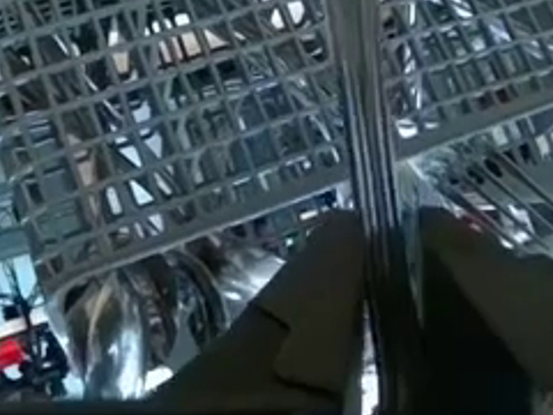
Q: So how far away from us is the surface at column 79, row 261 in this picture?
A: around 254mm
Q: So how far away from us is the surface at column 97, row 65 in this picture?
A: around 268mm
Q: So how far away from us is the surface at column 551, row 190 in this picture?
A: around 389mm
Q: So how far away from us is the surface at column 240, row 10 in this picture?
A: around 284mm
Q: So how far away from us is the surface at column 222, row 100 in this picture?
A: around 275mm
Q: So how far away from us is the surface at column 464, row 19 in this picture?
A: around 305mm
